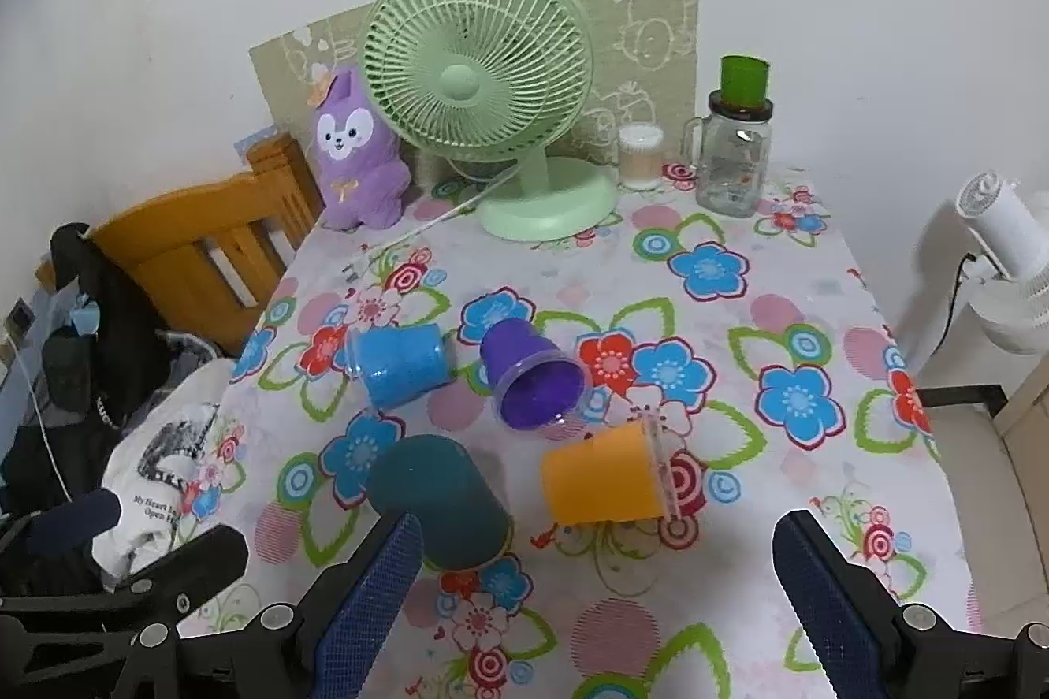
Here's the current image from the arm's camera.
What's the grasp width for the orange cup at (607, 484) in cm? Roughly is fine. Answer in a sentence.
The orange cup at (607, 484) has a width of 8 centimetres.
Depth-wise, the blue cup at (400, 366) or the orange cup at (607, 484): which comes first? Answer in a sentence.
Weighing the blue cup at (400, 366) against the orange cup at (607, 484) for camera distance, the nearer is the orange cup.
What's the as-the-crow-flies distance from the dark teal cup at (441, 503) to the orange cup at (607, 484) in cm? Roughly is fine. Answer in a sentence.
As the crow flies, the dark teal cup at (441, 503) to the orange cup at (607, 484) is 10 centimetres.
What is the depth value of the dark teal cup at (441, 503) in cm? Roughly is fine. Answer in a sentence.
The dark teal cup at (441, 503) appears at a camera distance of 25 centimetres.
